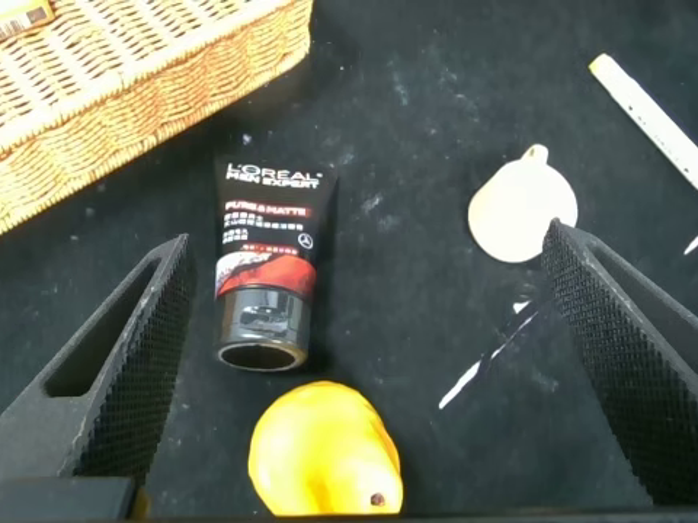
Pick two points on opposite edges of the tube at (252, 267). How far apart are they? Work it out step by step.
Real span ≈ 5.0 cm
Opposite edges: (217, 263), (314, 274)
Span in the image = √((314 - 217)² + (274 - 263)²) = 98 px
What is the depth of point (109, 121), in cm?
24.4
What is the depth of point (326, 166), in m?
0.302
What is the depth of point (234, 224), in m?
0.251
